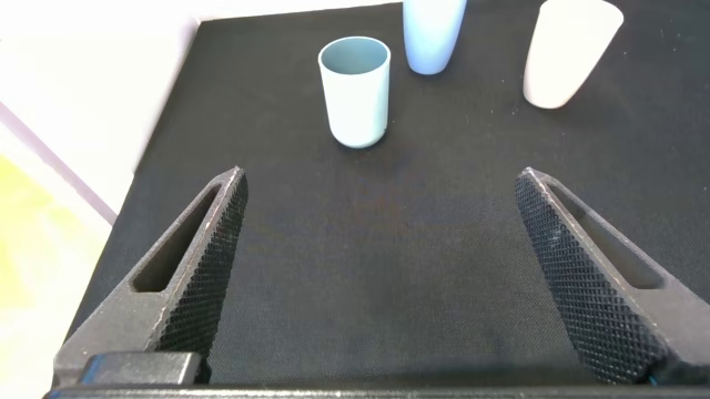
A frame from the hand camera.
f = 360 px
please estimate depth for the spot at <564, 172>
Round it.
37 centimetres

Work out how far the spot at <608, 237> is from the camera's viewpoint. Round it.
9 centimetres

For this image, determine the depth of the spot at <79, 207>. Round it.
36 centimetres

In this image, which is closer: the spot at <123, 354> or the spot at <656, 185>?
the spot at <123, 354>

